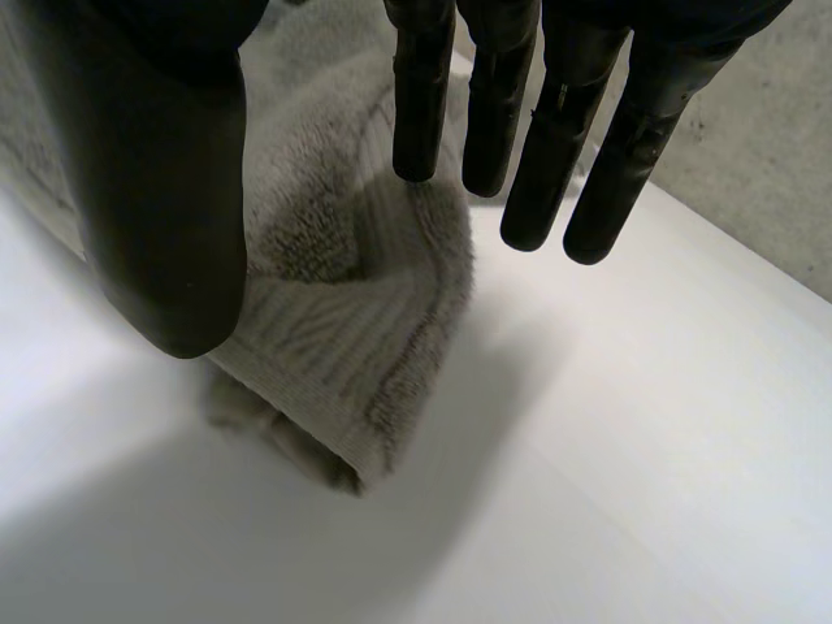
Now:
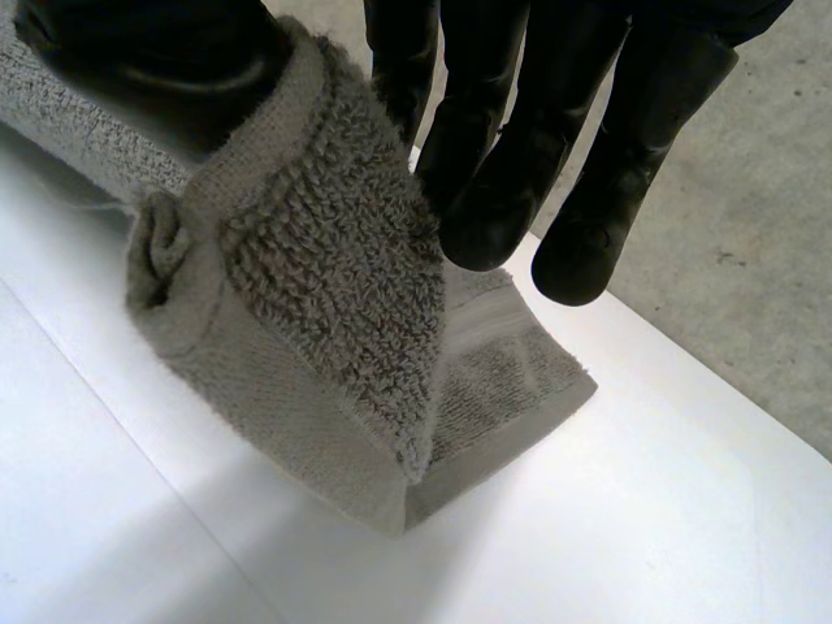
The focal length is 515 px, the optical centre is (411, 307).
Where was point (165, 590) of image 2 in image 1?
[599, 574]
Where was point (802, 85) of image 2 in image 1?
out of view
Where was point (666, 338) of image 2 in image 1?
[823, 299]
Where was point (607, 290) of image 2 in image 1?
[752, 250]
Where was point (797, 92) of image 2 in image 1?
out of view
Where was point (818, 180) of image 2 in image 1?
out of view
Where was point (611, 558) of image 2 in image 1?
out of view
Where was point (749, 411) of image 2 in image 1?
out of view
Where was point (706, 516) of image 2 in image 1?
out of view
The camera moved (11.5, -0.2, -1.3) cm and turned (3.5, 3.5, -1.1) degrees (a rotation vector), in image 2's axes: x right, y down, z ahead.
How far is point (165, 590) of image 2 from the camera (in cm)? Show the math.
Match in image 1: (599, 574)
Lens distortion: small
With the camera's turn undone = (599, 574) rotated by (-3.5, -3.5, 1.1) degrees = (564, 613)
Disparity in x = 564 - 165 = 399 px
Pixels from centre = 564 - 411 = 153 px
Depth = (focal length * move right - pixels from centre * move ahead) / disparity = (515 * 11.5 - 153 * (-1.3)) / 399 = (5922.5 - (-198.9)) / 399 = 6121.4 / 399 = 15.3 cm
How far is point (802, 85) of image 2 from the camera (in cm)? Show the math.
Match in image 1: out of view, so can't triangulate
Depth ≈ 47.9 cm
